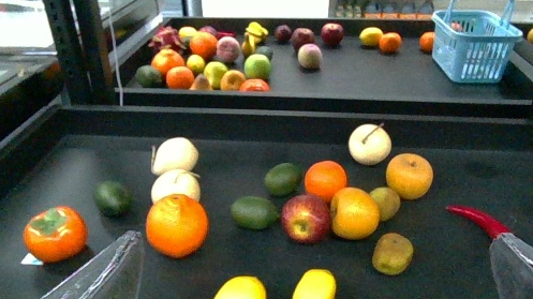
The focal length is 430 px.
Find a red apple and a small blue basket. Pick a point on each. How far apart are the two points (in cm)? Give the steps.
Red apple: at (306, 217), depth: about 67.7 cm
Small blue basket: at (473, 56), depth: about 131.3 cm
Offset across the image: about 68.8 cm
Depth offset = 131.3 - 67.7 = 63.6 cm
Distance = sqrt(offset across the image^2 + depth offset^2) = sqrt(68.8^2 + 63.6^2) = 93.7 cm
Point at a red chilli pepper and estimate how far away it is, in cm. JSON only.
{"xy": [491, 225], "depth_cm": 71.6}
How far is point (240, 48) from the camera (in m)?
1.592
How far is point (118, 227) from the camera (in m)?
0.741
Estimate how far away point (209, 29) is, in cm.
171.9
